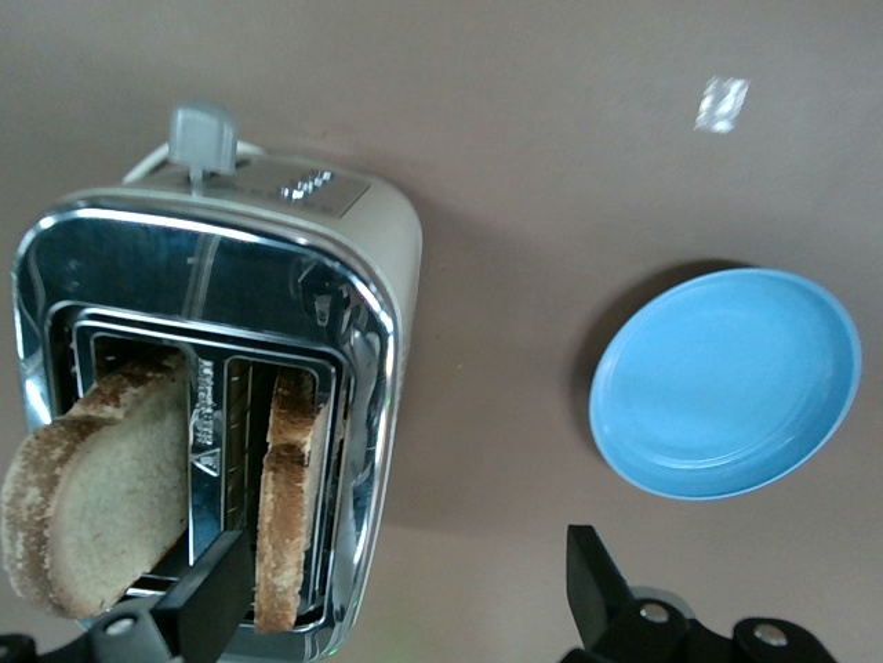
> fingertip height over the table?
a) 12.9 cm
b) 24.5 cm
b) 24.5 cm
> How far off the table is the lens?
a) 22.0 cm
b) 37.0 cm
b) 37.0 cm
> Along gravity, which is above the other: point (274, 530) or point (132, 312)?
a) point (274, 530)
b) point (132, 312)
a) point (274, 530)
